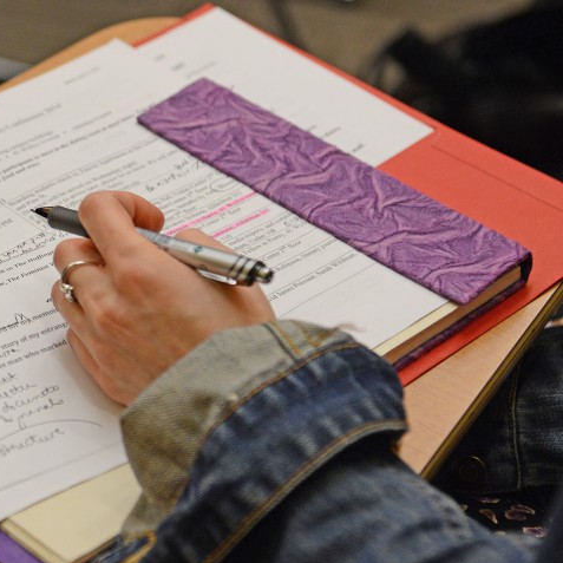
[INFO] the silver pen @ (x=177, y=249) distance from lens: 0.756 m
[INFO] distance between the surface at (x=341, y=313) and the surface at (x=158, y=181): 0.149 m
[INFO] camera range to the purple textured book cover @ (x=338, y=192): 0.855 m
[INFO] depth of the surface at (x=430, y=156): 0.901 m
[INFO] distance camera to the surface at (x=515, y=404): 0.842 m
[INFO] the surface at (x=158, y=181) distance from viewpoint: 0.875 m
